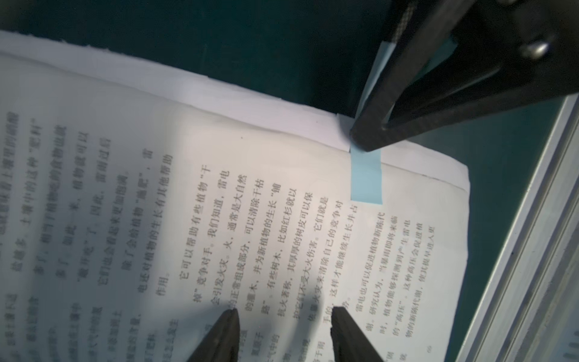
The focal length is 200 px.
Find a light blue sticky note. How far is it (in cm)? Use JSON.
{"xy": [366, 162], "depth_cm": 11.1}
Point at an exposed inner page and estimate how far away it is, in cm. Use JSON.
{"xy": [173, 214], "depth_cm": 9.4}
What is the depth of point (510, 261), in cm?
16.4
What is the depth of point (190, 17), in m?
0.114
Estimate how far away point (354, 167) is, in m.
0.109
